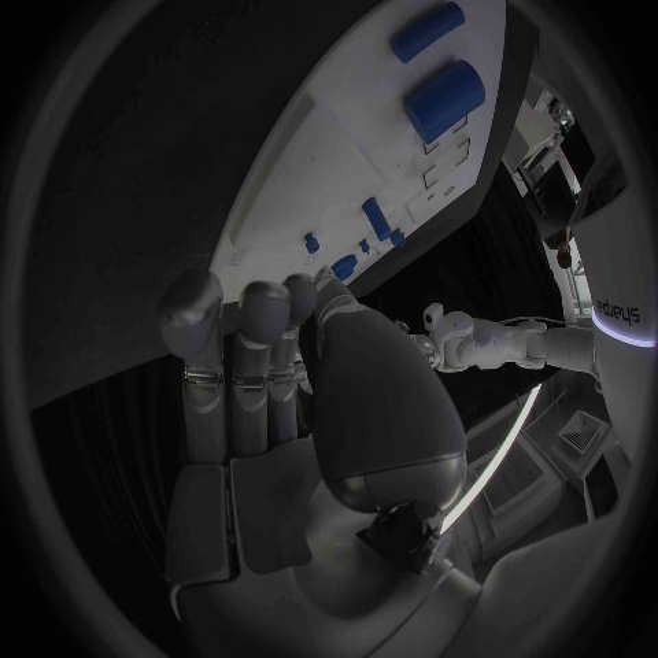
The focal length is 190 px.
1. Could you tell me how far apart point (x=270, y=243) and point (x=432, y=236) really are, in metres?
That's roughly 0.56 metres.
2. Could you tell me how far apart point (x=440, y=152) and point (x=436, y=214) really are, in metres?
That's roughly 0.26 metres.
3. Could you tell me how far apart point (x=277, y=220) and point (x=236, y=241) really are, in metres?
That's roughly 0.03 metres.
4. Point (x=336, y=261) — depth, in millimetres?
About 306 millimetres from the camera.
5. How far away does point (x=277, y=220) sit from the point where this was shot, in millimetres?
Roughly 131 millimetres.
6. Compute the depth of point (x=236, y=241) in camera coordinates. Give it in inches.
Around 5 inches.
